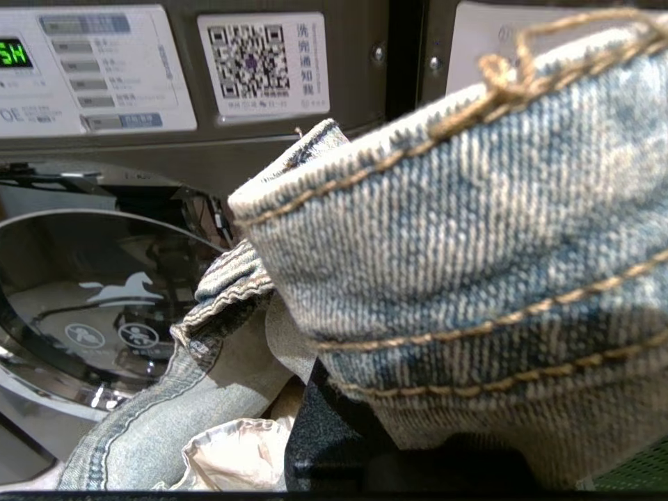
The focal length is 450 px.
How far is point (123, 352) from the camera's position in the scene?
0.673 m

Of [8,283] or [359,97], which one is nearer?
[359,97]

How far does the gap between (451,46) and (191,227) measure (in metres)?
0.326

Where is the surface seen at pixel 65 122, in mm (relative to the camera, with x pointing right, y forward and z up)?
(-234, 411, 112)

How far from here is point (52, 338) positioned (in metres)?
0.654

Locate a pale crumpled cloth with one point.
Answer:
(234,452)

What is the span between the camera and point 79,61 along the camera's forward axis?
37.4 cm

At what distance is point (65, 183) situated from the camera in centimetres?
46.7

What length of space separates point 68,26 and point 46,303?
38.7cm

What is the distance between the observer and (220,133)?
426 millimetres

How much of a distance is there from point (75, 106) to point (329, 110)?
0.710 feet

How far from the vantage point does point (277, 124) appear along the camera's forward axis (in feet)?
1.388

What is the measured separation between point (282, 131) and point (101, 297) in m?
0.349

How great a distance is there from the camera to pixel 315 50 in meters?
0.377

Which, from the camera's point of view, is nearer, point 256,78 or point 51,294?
point 256,78

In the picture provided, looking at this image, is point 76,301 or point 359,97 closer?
point 359,97

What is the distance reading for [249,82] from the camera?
394 millimetres

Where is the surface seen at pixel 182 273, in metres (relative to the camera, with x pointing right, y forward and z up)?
(-0.186, 0.574, -0.028)
